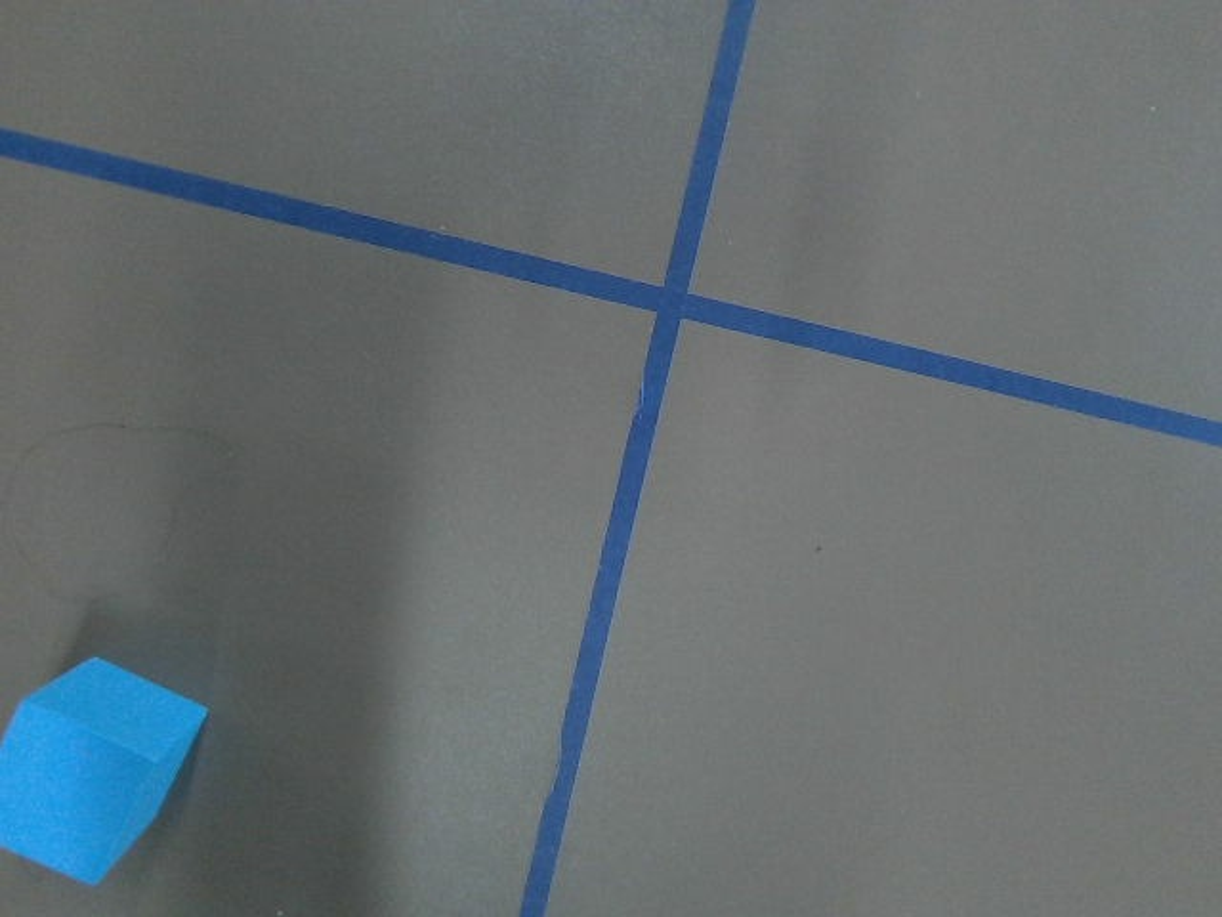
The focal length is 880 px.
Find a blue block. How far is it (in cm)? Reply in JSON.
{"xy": [90, 763], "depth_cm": 28.8}
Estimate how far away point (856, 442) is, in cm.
36.7
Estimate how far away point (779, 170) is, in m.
0.356
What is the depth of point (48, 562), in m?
0.337
